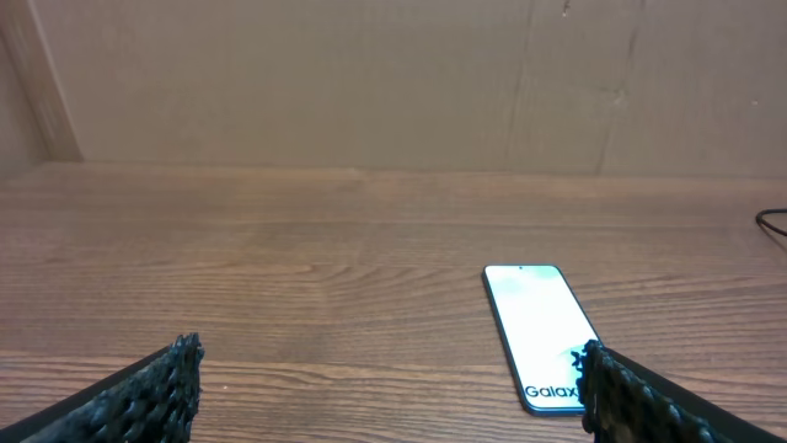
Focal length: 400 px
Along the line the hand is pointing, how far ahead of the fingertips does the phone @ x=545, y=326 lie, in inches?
roughly 7.3 in
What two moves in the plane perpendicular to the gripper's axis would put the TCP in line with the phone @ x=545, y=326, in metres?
right 0.123 m, then down 0.148 m
